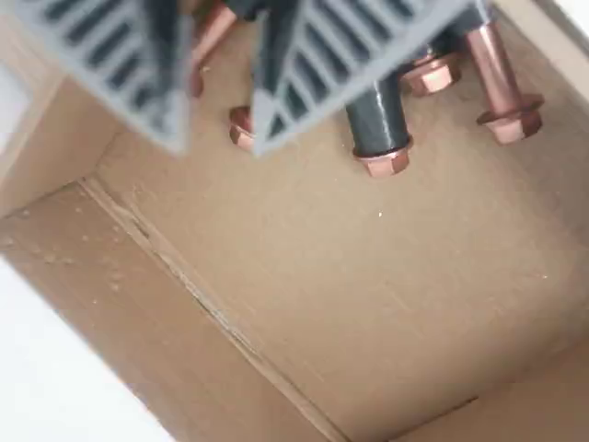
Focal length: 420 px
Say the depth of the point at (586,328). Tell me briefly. Estimated at 6.6 inches.
